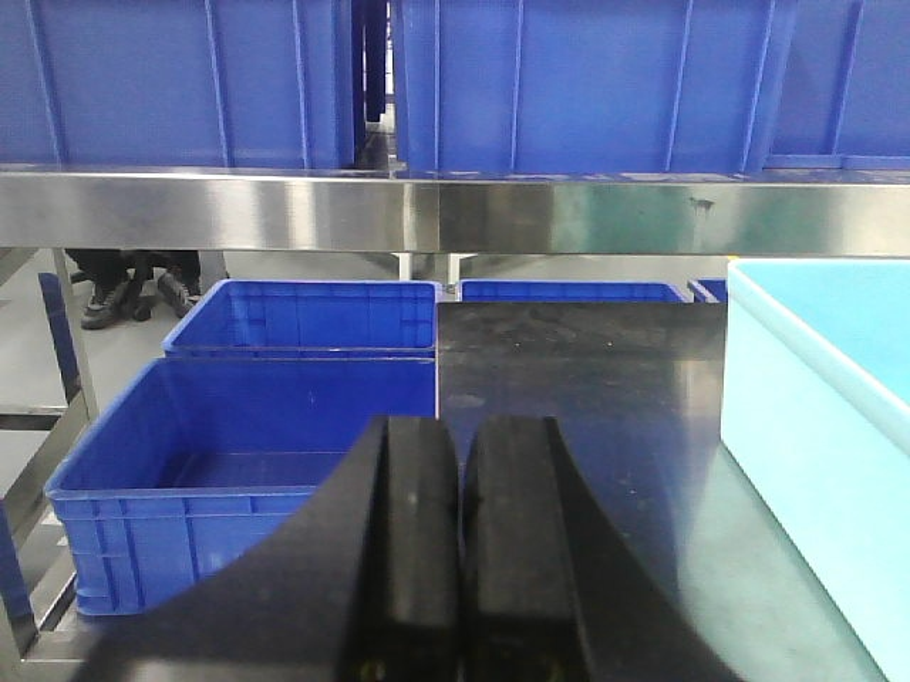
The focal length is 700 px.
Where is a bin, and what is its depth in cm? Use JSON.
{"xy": [825, 428], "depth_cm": 28.3}
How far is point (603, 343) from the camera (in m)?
0.53
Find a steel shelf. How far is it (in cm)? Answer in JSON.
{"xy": [428, 212], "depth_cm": 55.7}
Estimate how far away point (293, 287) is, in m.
1.22
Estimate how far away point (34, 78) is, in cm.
56.1
